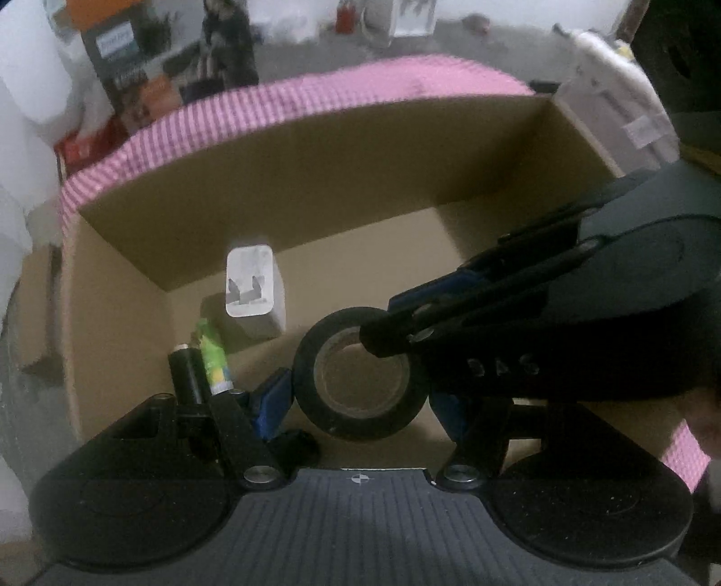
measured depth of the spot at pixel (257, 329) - 19.6 cm
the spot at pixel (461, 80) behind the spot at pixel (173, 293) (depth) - 11.4 cm
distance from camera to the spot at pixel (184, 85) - 70.3 cm
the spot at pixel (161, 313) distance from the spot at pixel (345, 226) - 14.6 cm
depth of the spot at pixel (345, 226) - 24.3 cm
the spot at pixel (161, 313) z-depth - 20.1 cm
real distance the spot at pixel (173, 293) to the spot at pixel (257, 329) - 8.3 cm
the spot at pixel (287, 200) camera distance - 19.5 cm
